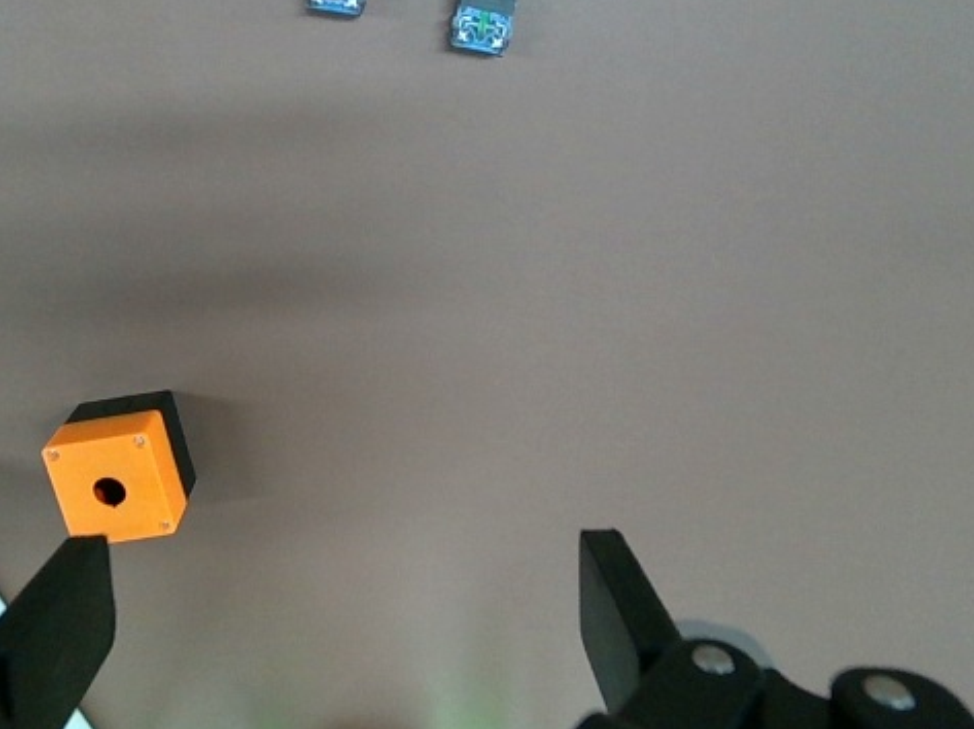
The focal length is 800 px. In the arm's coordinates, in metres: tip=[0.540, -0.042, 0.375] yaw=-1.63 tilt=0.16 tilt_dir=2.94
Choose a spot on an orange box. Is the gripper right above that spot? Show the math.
Orange box: pixel (120, 470)
Where the gripper would land: (388, 191)
Gap right in the picture ≈ -0.175 m
Gap up in the picture ≈ -0.170 m
Picture right, in the arm's axes = (cos(yaw), sin(yaw)) = (cos(-1.63), sin(-1.63)) = (-0.059, -0.998)
Picture up, in the arm's axes = (-sin(yaw), cos(yaw)) = (0.998, -0.059)
Move = gap right · picture right + gap up · picture up = -0.175 · (-0.059, -0.998) + (-0.170) · (0.998, -0.059) = (-0.159, 0.185) m
Goal = tip + move = (0.540, -0.042) + (-0.159, 0.185) = (0.381, 0.143) m
Distance to move = √((-0.159)² + 0.185²) = 0.244 m
Lined up (within 0.02 m)? 0.244 ≥ 0.02, so no
